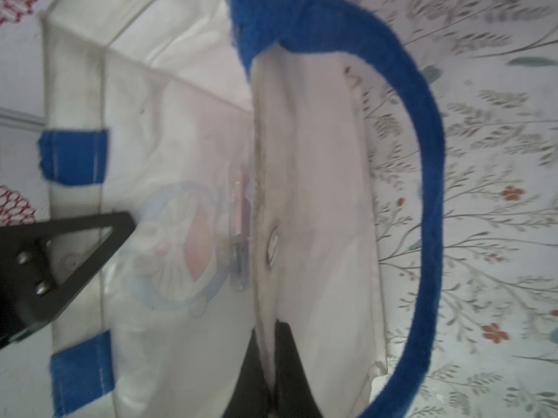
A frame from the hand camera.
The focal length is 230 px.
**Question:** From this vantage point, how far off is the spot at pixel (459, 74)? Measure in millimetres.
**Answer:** roughly 244 mm

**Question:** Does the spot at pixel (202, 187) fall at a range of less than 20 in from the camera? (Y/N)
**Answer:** Y

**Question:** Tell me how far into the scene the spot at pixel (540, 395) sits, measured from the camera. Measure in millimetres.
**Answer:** roughly 226 mm

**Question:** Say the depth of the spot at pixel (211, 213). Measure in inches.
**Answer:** roughly 10.2 in

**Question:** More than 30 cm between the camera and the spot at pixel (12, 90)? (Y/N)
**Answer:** Y

